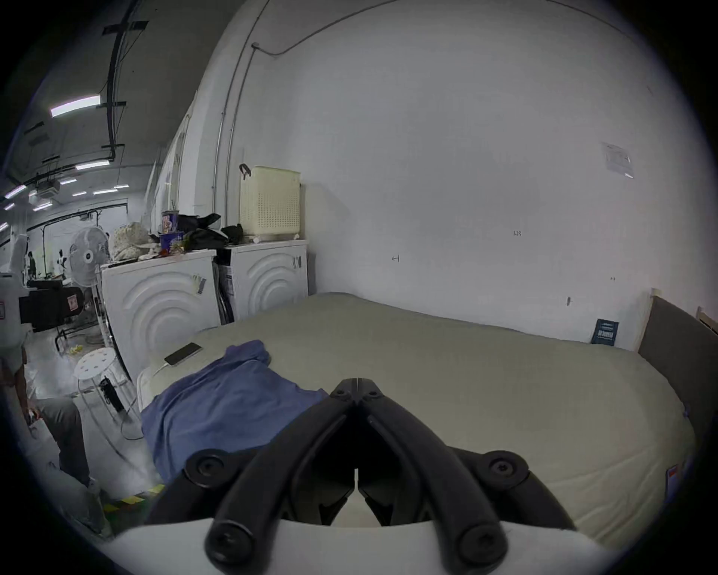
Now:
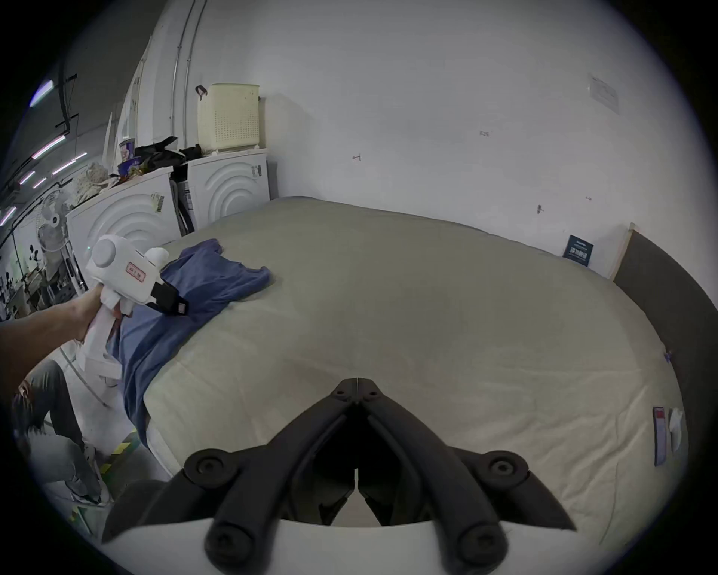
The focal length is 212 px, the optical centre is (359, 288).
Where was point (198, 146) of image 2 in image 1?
[239, 226]
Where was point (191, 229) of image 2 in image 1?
[230, 316]
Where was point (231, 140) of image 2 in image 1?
[273, 227]
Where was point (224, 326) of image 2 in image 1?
hidden
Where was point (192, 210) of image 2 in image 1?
[233, 297]
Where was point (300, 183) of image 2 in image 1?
[339, 278]
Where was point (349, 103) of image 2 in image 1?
[388, 202]
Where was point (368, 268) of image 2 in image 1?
[420, 399]
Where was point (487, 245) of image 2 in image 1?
[522, 352]
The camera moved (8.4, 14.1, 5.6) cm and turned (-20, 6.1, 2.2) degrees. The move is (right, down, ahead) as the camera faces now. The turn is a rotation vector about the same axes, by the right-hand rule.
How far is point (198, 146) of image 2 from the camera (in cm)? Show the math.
Match in image 1: (239, 226)
Lens distortion: too large to triangulate
Estimated depth ≈ 91.4 cm
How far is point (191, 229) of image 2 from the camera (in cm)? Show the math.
Match in image 1: (230, 316)
Lens distortion: too large to triangulate
Estimated depth ≈ 87.8 cm
